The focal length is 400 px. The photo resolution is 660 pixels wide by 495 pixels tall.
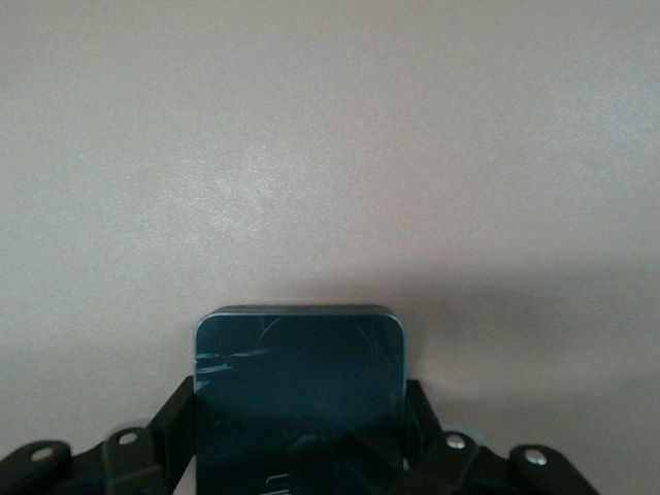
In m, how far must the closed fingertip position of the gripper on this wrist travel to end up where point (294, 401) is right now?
0.032

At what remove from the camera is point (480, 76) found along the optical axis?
14.9cm

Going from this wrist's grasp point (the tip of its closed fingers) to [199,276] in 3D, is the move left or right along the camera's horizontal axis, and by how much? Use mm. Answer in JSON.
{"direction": "left", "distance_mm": 41}

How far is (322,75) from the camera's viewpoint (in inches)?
6.03

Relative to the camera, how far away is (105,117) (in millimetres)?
158

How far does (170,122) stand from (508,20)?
13.6 centimetres

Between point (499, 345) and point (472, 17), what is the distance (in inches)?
4.89

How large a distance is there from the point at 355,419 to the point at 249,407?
0.036m

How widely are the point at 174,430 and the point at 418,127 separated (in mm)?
134

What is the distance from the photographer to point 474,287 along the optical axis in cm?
14.8

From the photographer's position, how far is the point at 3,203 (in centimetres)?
16.0

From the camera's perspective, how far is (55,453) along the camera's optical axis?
0.103 meters

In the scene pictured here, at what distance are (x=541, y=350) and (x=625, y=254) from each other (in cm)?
4.7

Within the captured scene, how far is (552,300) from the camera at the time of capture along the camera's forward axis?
0.480 feet

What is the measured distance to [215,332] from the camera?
134 mm

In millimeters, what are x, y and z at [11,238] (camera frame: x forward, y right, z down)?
(159, -129, -4)

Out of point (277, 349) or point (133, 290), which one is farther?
point (133, 290)

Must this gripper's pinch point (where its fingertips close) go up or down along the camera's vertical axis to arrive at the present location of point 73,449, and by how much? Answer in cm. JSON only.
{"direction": "down", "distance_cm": 1.9}

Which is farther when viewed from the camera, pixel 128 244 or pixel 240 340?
pixel 128 244

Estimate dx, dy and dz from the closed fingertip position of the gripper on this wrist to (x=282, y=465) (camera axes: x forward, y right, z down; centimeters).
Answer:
(-3.1, -0.6, 1.3)

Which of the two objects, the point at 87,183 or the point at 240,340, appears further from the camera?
the point at 87,183

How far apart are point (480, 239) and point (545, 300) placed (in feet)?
0.107

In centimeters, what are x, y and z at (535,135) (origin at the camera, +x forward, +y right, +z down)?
(14.8, 7.6, -4.2)

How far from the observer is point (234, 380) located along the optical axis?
13.4 cm

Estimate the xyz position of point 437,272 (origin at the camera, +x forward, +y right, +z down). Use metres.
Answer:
(0.149, 0.039, 0.009)
